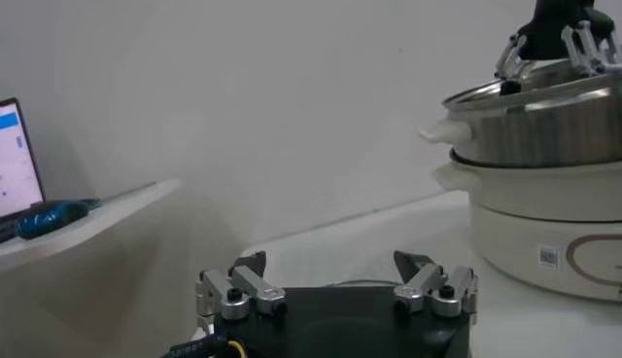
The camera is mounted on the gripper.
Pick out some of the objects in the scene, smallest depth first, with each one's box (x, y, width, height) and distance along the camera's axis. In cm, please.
stainless steel steamer pot: [422, 61, 200, 107], 26.9 cm
white electric cooker: [421, 20, 201, 282], 29.3 cm
dark blue object: [16, 200, 73, 39], 41.7 cm
laptop: [0, 98, 45, 144], 69.0 cm

